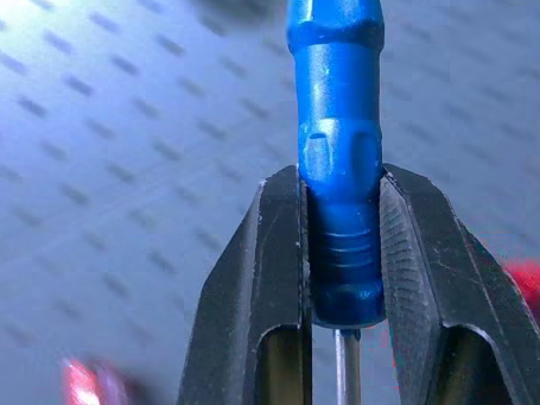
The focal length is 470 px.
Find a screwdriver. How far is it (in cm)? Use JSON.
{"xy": [336, 29], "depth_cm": 9.7}
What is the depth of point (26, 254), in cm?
22.4
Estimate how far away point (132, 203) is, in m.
0.233
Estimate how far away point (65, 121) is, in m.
0.232
